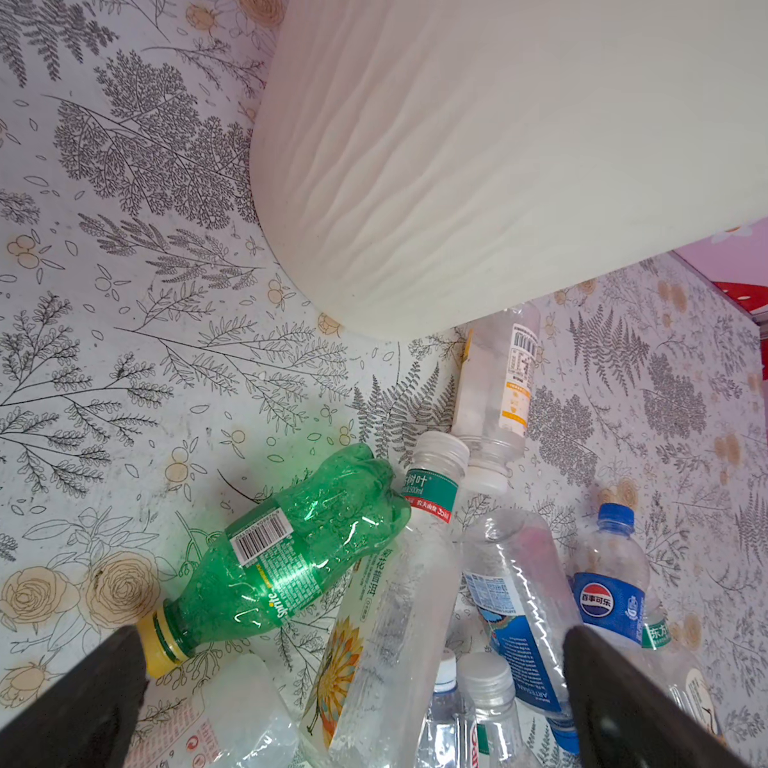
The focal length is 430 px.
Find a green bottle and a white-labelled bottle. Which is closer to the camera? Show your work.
Green bottle: pixel (283, 553), depth ~ 23.0 cm
White-labelled bottle: pixel (501, 345), depth ~ 34.9 cm
Compare the depths: 23.0 < 34.9
Closer to the camera: green bottle
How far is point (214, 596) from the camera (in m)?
0.23
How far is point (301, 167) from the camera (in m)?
0.24
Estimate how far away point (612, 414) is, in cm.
49.3
